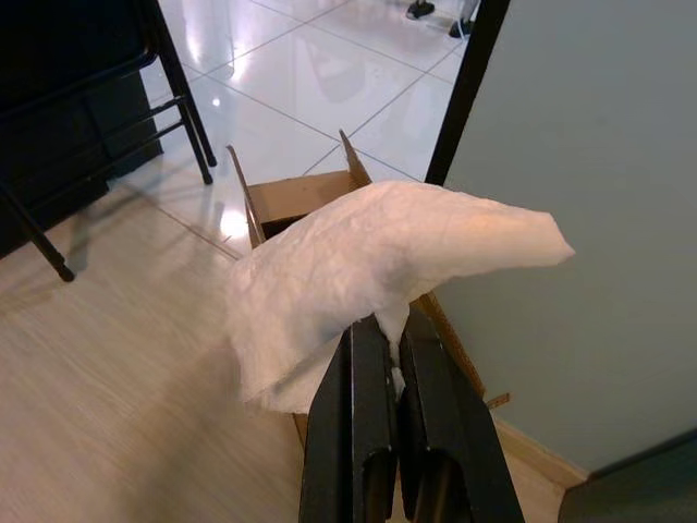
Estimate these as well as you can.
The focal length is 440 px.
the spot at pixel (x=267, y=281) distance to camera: 0.129 metres
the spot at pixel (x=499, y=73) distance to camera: 0.376 metres
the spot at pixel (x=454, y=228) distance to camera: 0.084 metres
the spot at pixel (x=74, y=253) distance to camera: 0.917 metres
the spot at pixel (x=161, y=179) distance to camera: 1.083 metres
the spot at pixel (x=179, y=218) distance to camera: 1.009 metres
